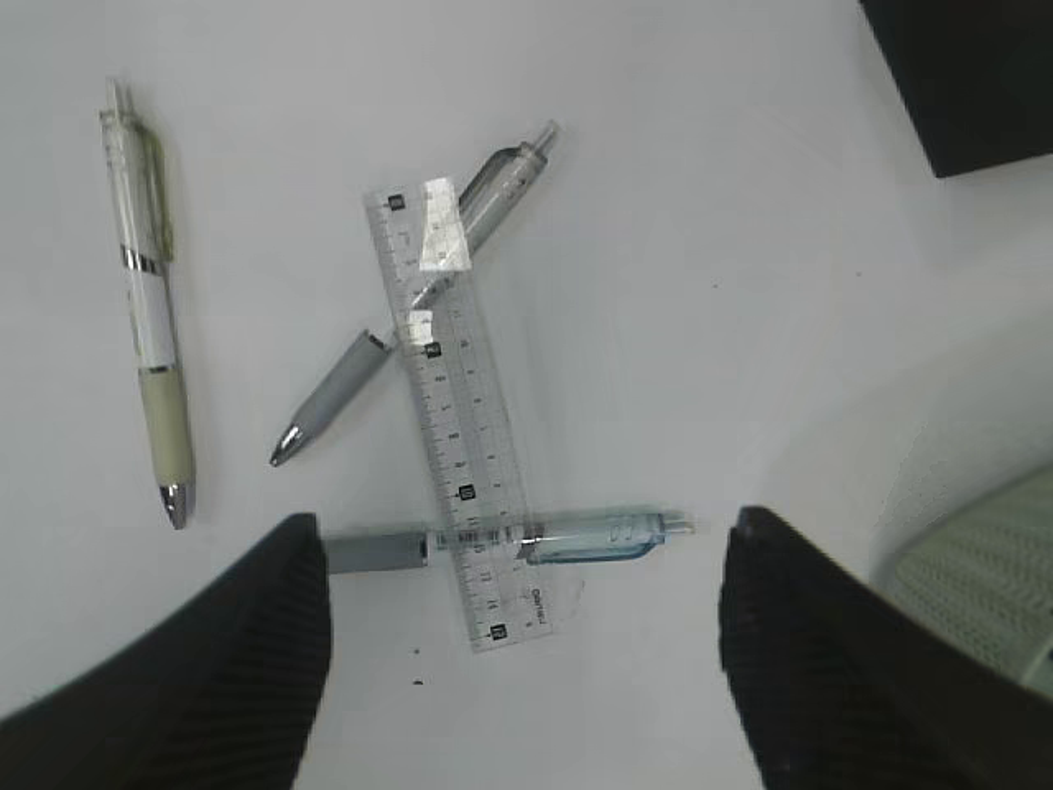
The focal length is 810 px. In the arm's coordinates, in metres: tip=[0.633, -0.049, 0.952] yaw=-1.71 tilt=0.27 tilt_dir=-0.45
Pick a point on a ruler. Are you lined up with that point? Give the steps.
Ruler: pixel (415, 221)
Where the gripper would land: (474, 355)
Error right in the image ≈ -0.019 m
Error up in the image ≈ 0.046 m
Image right, in the arm's axes = (cos(yaw), sin(yaw)) = (cos(-1.71), sin(-1.71)) = (-0.139, -0.990)
Image up, in the arm's axes = (-sin(yaw), cos(yaw)) = (0.990, -0.139)
Move = error right × image right + error up × image up = -0.019 × (-0.139, -0.990) + 0.046 × (0.990, -0.139) = (0.048, 0.012) m
Target = tip + move = (0.633, -0.049) + (0.048, 0.012) = (0.681, -0.037) m
Distance to move = √(0.048² + 0.012²) = 0.049 m
Lined up (within 0.02 m)? 0.049 ≥ 0.02, so no
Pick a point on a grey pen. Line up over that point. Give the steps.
Grey pen: pixel (510, 171)
Where the gripper would land: (474, 355)
Error right in the image ≈ 0.014 m
Error up in the image ≈ 0.061 m
Image right, in the arm's axes = (cos(yaw), sin(yaw)) = (cos(-1.71), sin(-1.71)) = (-0.139, -0.990)
Image up, in the arm's axes = (-sin(yaw), cos(yaw)) = (0.990, -0.139)
Move = error right × image right + error up × image up = 0.014 × (-0.139, -0.990) + 0.061 × (0.990, -0.139) = (0.058, -0.022) m
Target = tip + move = (0.633, -0.049) + (0.058, -0.022) = (0.691, -0.071) m
Distance to move = √(0.058² + (-0.022)²) = 0.062 m
Lined up before moving (within 0.02 m)? 0.062 ≥ 0.02, so no
